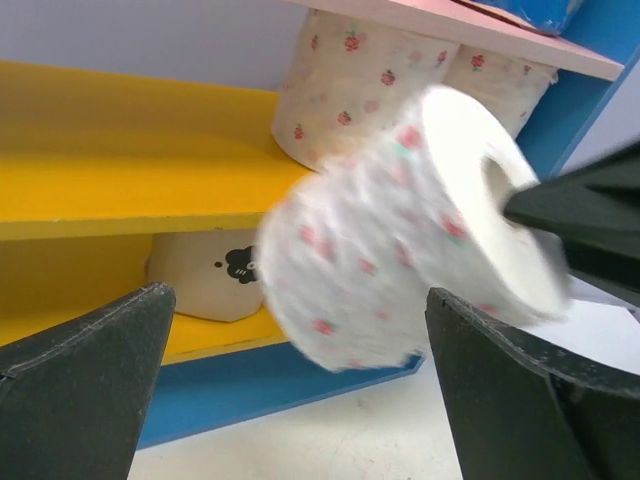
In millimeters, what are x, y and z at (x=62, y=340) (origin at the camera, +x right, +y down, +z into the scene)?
(-55, 21, 91)

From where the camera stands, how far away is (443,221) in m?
0.154

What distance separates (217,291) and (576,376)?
0.288 meters

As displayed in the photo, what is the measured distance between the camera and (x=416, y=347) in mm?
197

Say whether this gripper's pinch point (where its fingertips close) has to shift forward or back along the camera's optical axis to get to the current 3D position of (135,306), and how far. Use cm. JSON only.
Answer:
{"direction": "back", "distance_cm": 3.0}

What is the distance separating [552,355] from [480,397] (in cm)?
2.3

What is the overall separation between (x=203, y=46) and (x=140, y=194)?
305 mm

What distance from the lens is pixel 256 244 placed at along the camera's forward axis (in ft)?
1.028

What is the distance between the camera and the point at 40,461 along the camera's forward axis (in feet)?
0.254

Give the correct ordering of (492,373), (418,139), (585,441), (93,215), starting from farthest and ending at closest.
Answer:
(93,215) > (418,139) > (492,373) > (585,441)

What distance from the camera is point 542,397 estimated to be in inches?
2.94

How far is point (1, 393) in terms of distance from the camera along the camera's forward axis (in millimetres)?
67

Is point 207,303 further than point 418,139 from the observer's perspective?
Yes

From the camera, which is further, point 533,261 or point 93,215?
point 93,215

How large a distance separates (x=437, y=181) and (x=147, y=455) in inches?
15.17

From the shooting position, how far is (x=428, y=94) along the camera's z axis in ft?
0.598

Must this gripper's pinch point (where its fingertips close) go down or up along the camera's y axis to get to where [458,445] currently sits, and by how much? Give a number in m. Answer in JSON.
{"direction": "down", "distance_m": 0.037}

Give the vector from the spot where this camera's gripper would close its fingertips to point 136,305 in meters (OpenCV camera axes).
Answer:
(-0.044, 0.000, -0.029)

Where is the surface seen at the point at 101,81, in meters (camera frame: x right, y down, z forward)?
(-0.175, -0.127, 0.342)

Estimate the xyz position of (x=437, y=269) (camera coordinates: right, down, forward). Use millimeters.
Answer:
(44, 11, 161)

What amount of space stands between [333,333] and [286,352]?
33.5cm

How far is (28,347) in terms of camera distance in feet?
0.284

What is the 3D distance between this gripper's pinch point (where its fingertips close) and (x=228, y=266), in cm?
18.1

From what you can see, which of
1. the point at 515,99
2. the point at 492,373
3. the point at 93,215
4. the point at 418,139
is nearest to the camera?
the point at 492,373

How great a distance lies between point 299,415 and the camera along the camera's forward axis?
47.4 cm

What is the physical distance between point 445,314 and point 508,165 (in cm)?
11.7

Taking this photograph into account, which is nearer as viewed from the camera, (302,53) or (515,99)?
(302,53)
